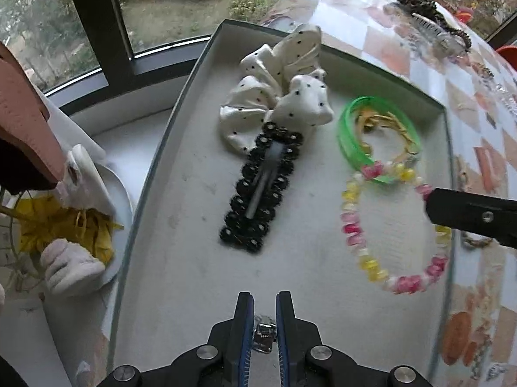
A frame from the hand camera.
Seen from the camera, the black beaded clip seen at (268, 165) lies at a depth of 0.160 m.
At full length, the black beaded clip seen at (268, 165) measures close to 0.081 m.
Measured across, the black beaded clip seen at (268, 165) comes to 0.027 m.
